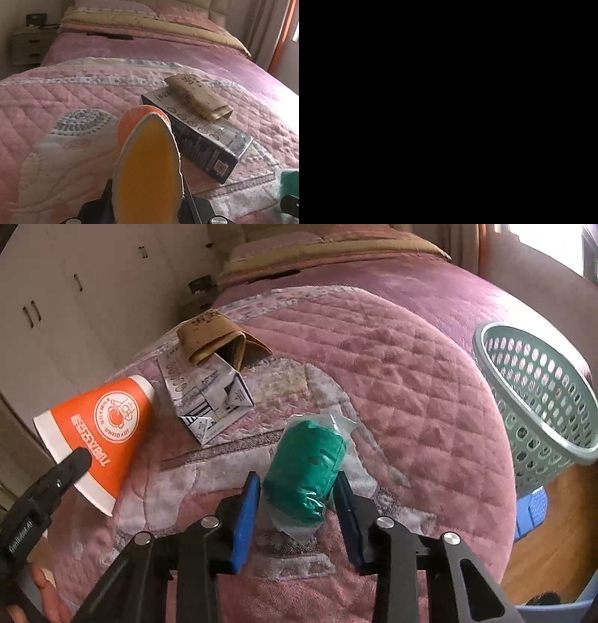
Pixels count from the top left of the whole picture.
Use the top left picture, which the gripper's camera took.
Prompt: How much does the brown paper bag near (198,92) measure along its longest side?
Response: Roughly 0.085 m at its longest.

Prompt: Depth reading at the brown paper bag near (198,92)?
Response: 0.242 m or so.

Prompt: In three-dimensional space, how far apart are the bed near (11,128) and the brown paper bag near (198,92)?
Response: Looks like 0.225 m.

